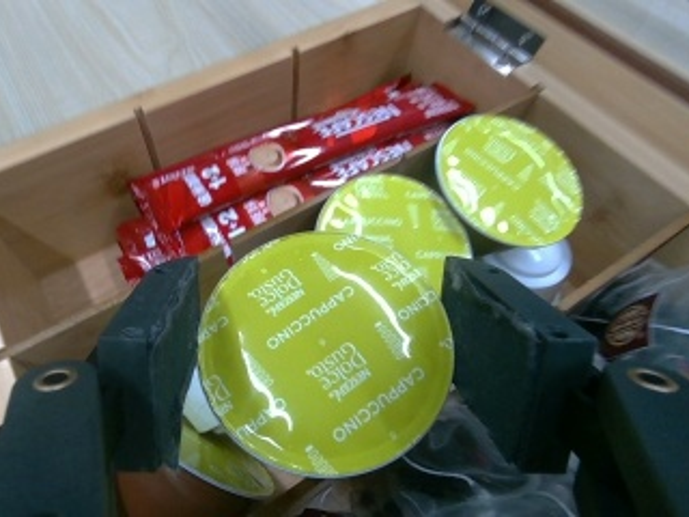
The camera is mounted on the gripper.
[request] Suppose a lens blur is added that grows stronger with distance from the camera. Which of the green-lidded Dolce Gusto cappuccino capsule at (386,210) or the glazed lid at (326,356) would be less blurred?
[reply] the glazed lid
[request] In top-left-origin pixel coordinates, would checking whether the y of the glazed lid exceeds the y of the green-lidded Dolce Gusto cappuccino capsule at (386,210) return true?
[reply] yes
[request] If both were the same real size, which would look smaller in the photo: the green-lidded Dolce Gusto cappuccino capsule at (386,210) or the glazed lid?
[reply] the green-lidded Dolce Gusto cappuccino capsule
